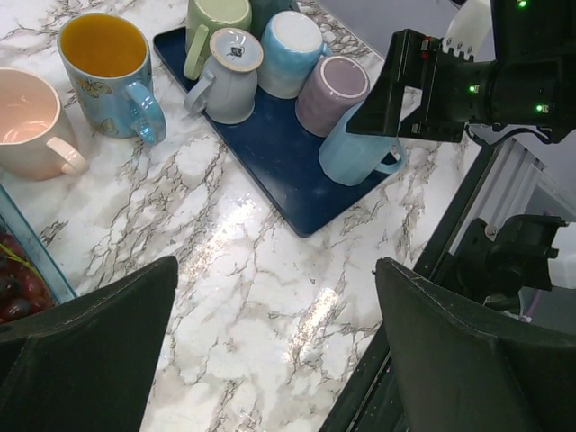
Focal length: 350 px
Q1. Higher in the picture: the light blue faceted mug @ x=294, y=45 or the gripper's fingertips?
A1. the light blue faceted mug @ x=294, y=45

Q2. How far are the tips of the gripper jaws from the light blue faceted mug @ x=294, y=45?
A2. approx. 0.406m

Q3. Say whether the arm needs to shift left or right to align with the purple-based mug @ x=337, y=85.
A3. right

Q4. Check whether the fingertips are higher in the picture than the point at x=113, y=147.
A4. no

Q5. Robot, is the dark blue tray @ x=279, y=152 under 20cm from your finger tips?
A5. no

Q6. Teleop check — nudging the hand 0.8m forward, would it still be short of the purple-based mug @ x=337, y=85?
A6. no

